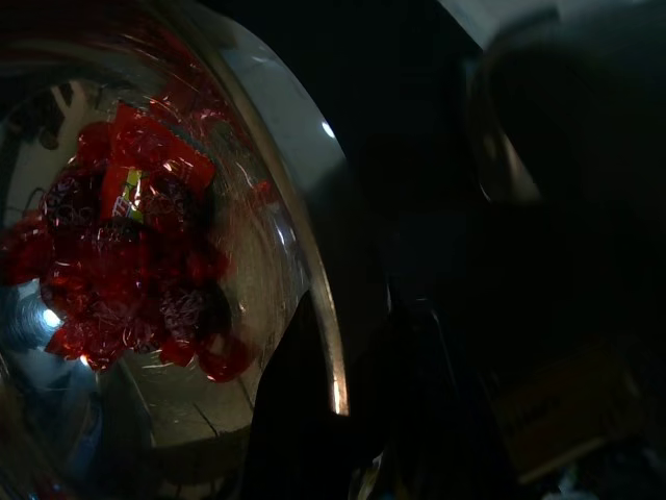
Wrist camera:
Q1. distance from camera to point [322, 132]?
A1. 7.2 cm

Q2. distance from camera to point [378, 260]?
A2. 7.3 cm

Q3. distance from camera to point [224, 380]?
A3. 15.3 cm

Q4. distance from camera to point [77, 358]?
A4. 17.5 cm

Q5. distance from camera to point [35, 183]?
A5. 16.3 cm

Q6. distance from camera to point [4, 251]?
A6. 16.8 cm

